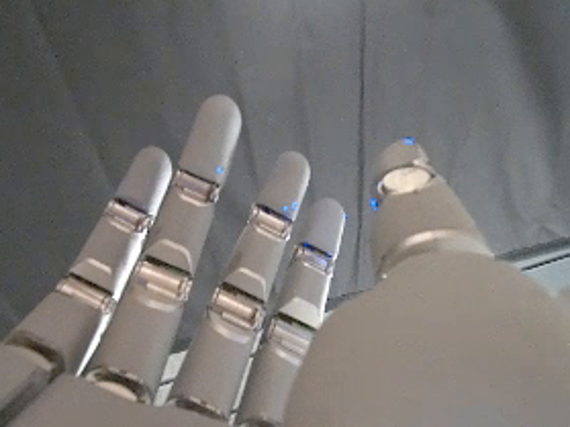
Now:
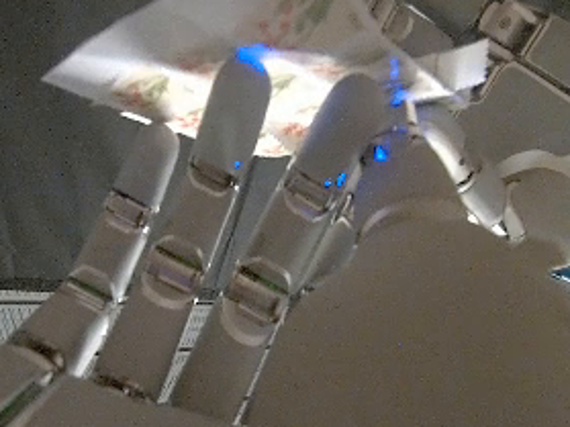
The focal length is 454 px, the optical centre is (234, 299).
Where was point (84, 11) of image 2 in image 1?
[182, 76]
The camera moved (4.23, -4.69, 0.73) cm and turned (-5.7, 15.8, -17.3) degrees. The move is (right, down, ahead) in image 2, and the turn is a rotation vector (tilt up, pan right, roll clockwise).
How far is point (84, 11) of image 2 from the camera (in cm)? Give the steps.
In image 1: (182, 76)
Lens distortion: small, but non-square pixels can throw off triangulation
Depth ≈ 51.0 cm
